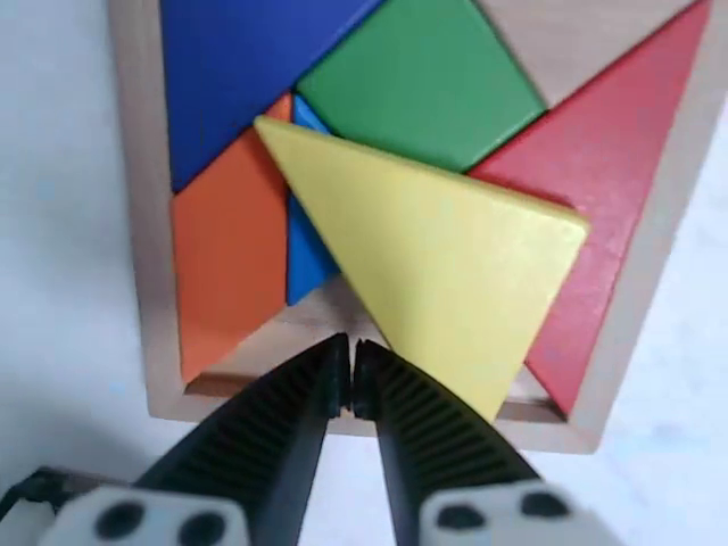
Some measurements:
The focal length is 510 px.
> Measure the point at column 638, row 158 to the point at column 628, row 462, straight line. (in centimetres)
9.4
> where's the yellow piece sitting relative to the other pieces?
It's lying on top of the others, partly covering the red and small blue pieces.
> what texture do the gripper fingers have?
black with parallel ridges
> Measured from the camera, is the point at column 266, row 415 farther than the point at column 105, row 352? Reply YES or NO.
NO
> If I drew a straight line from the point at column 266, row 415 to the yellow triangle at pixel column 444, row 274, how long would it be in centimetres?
4.5
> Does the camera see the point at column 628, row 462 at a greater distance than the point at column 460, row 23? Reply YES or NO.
YES
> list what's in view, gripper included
tangram pieces, wooden tray, black gripper fingers, white surface
